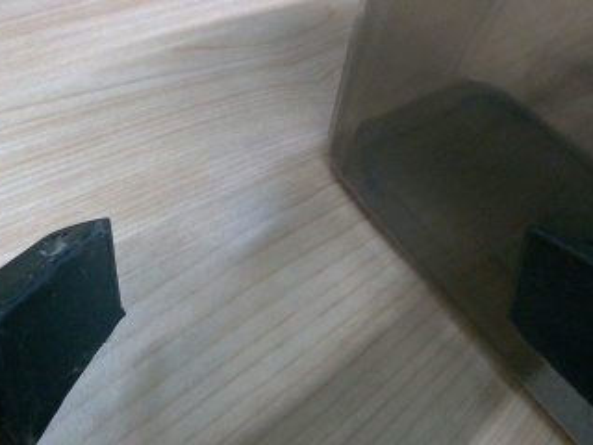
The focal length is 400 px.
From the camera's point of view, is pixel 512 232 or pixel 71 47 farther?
pixel 71 47

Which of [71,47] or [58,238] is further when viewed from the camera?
[71,47]

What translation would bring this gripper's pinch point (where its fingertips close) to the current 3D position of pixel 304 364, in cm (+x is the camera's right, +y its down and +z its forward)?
(-0.1, 3.4, 0.6)

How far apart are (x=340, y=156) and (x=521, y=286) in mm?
81

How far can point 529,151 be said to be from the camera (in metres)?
0.081

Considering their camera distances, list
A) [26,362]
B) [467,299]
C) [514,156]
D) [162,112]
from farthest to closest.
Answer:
[162,112], [467,299], [514,156], [26,362]

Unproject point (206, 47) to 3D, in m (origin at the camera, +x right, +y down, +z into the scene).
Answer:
(-0.043, -0.084, 0.190)

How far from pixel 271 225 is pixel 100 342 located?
0.239 feet

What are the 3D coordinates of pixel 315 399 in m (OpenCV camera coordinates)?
(0.005, 0.050, 0.115)

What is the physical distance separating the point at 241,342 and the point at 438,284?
7.0cm

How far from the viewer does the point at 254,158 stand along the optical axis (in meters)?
0.158

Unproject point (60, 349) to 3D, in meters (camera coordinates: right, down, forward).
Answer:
(-0.042, 0.022, 0.068)

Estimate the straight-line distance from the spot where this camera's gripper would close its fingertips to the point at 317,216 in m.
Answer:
0.037

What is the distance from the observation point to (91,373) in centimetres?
10.6

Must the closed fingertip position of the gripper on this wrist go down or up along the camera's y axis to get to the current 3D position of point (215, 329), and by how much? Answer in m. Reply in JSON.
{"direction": "down", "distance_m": 0.024}

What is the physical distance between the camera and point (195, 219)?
0.138m

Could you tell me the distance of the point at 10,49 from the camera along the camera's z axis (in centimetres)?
16.4

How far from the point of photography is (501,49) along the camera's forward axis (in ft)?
0.253

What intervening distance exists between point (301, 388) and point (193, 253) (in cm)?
5.4

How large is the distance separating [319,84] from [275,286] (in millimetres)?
107

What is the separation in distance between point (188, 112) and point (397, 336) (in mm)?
118

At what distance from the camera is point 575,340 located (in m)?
0.077

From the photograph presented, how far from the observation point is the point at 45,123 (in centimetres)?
14.7

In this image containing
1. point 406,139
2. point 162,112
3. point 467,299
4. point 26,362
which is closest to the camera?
point 26,362

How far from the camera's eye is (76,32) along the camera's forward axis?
17.8 centimetres

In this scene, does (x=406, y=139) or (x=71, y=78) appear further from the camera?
(x=71, y=78)

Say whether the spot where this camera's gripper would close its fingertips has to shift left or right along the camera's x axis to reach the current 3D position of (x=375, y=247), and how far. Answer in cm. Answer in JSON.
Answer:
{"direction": "right", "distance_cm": 2.4}
